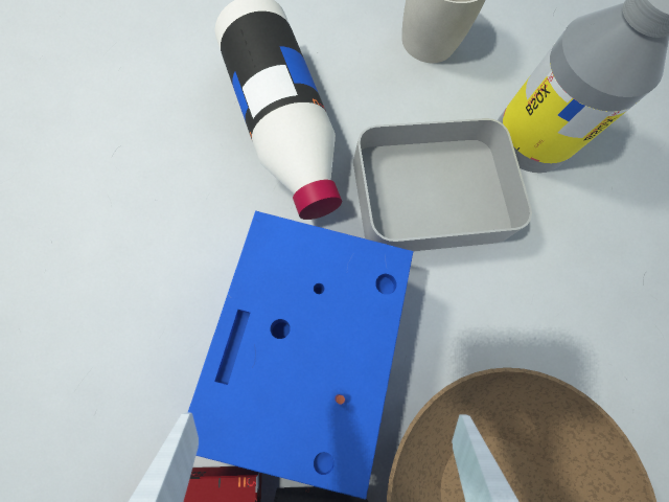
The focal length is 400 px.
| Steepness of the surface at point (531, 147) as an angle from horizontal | 90 degrees |
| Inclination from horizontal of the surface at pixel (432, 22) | 88 degrees |
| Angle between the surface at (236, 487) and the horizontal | 0 degrees |
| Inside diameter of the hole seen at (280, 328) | 1 cm |
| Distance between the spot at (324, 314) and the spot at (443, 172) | 16 cm |
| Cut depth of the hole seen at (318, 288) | 1 cm |
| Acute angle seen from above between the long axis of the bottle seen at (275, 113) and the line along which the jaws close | 69 degrees |
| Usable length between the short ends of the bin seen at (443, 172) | 11 cm |
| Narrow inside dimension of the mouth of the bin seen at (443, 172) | 8 cm |
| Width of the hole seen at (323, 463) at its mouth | 1 cm |
